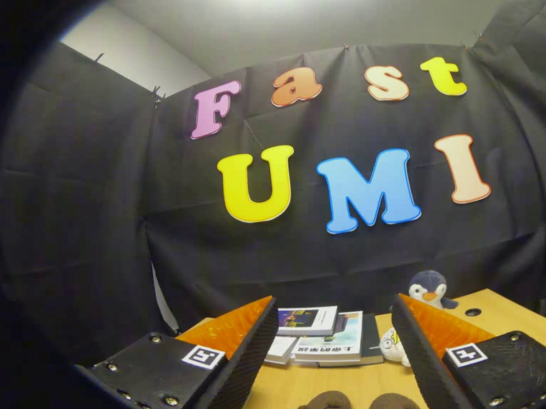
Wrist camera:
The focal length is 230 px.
Q: At what distance from the camera does the spot at pixel x=361, y=108 appear in millimeters?
A: about 727 millimetres
Q: Give the depth of the spot at pixel x=414, y=155 relative to the camera. (Unit: millimeters)
A: about 655 millimetres
Q: Judging from the image, how far is the spot at pixel x=414, y=155 from the spot at pixel x=271, y=271 in millimeters?
A: about 693 millimetres
Q: Find the depth of the spot at pixel x=377, y=78. (Unit: millimeters)
A: about 707 millimetres
Q: In this picture, how far from the camera is the spot at pixel x=306, y=111 in millimeters?
A: about 796 millimetres
Q: So is the spot at pixel x=226, y=347 further from the camera than 50 millimetres, would you say? Answer yes or no.
A: yes
Q: Estimate how far the spot at pixel x=306, y=111 lies from the spot at pixel x=377, y=78 in the physical scene. (Unit: millimeters)
A: about 333 millimetres
